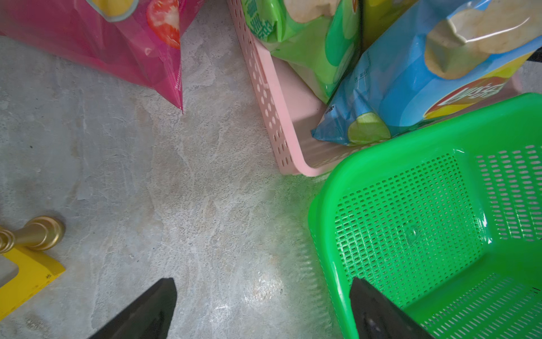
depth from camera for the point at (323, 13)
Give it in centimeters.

12.6 centimetres

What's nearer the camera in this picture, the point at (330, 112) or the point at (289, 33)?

the point at (289, 33)

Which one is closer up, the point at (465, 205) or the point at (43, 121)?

the point at (43, 121)

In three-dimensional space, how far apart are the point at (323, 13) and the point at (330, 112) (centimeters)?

11.1 centimetres

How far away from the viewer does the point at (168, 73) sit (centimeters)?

14.9 centimetres

